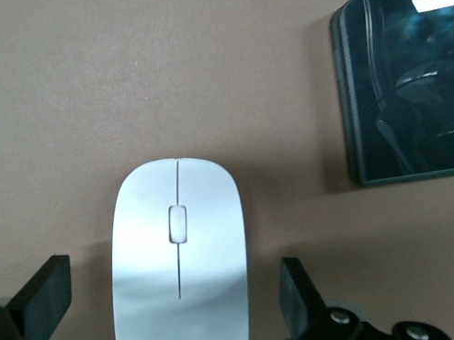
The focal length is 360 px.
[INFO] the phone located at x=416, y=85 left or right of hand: Right
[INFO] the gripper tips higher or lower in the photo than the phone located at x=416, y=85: Lower
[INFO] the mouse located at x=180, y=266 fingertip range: 2.5 centimeters
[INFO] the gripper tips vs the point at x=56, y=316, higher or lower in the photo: Higher
